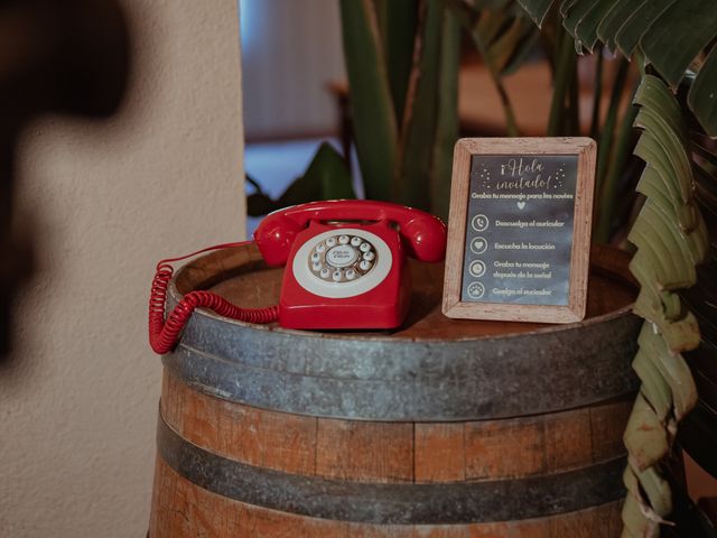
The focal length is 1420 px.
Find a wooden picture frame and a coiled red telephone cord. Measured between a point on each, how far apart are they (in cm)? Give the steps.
Wooden picture frame: pixel (519, 175), depth ~ 166.4 cm
Coiled red telephone cord: pixel (189, 303), depth ~ 162.4 cm
Offset across the image ~ 40.9 cm
Depth offset = 166.4 - 162.4 = 4.0 cm
Total distance = sqrt(offset across the image**2 + depth offset**2) = sqrt(40.9**2 + 4.0**2) = 41.1 cm
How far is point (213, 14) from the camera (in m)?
2.075
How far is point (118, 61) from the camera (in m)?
2.044
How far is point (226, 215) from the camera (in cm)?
216.7
